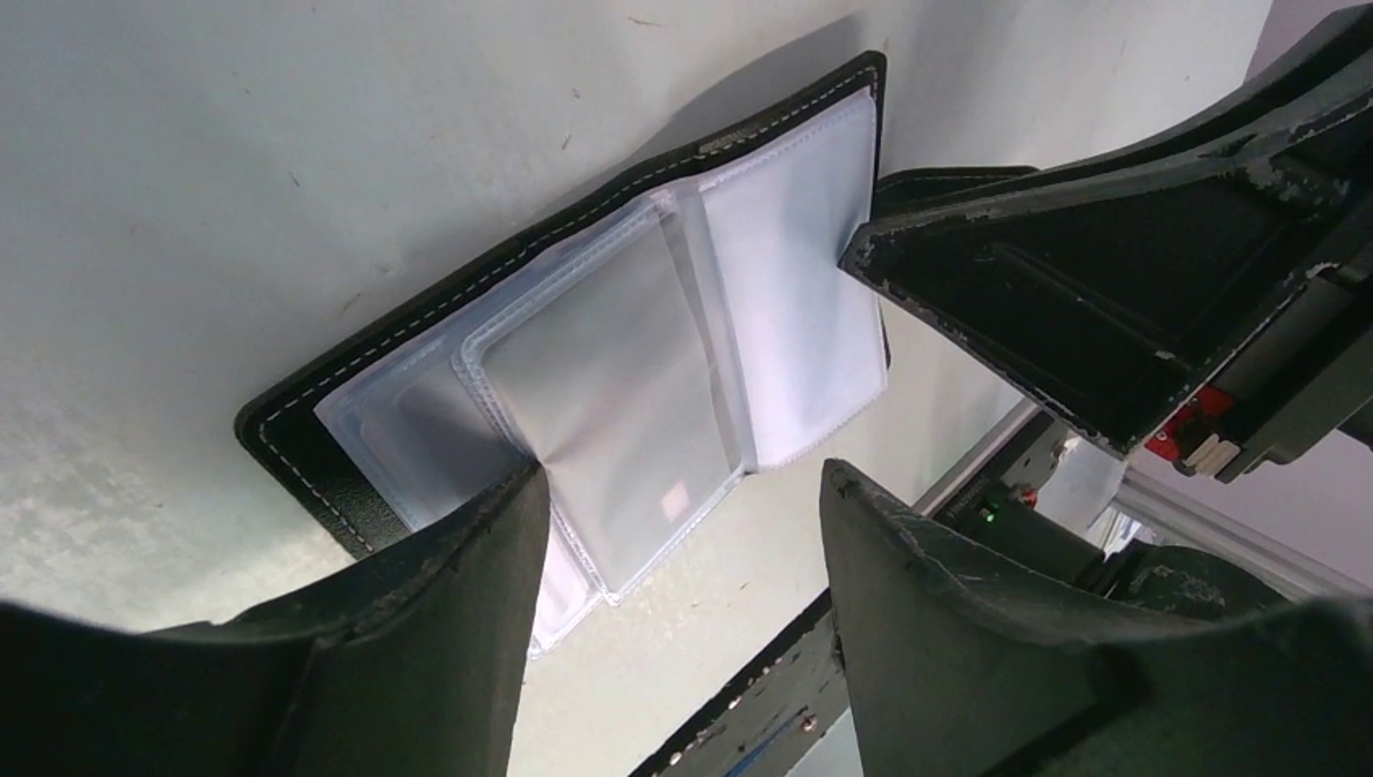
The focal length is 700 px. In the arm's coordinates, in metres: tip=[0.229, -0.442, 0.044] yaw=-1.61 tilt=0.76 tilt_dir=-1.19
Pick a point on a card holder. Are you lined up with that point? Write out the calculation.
Card holder: at (645, 352)
Spot straight below the gripper: (625, 430)
Gap right in the image ≈ 0.007 m
Gap up in the image ≈ 0.017 m
Image right, in the arm's axes = (cos(yaw), sin(yaw)) = (cos(-1.61), sin(-1.61)) = (-0.039, -0.999)
Image up, in the arm's axes = (-sin(yaw), cos(yaw)) = (0.999, -0.039)
Move = gap right * image right + gap up * image up = 0.007 * (-0.039, -0.999) + 0.017 * (0.999, -0.039) = (0.017, -0.008) m
New position = tip + move = (0.229, -0.442) + (0.017, -0.008) = (0.246, -0.450) m
Distance to move = sqrt(0.017^2 + (-0.008)^2) = 0.019 m
Lined up (within 0.02 m)? 0.019 < 0.02, so yes
